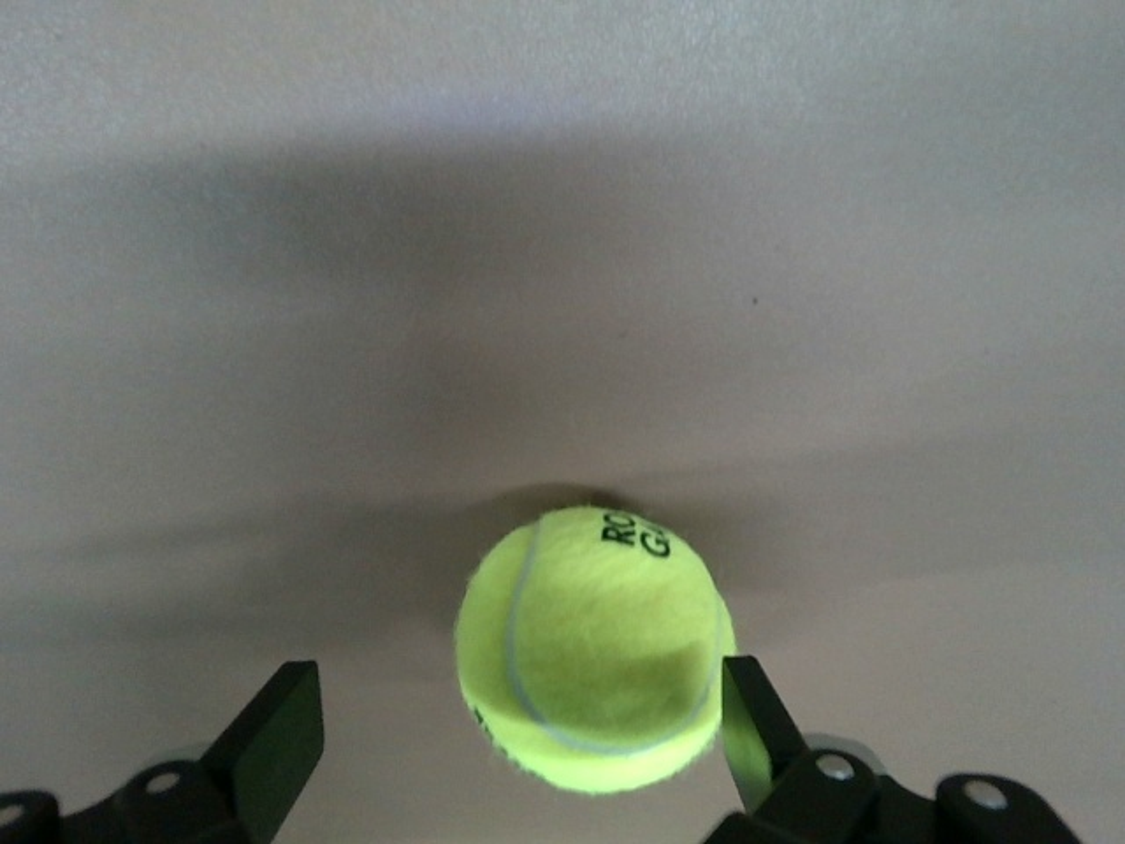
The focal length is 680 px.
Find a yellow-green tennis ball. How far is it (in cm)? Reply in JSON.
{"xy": [595, 633], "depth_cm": 14.7}
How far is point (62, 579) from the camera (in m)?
0.206
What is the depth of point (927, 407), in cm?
17.8
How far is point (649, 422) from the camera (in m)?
0.182
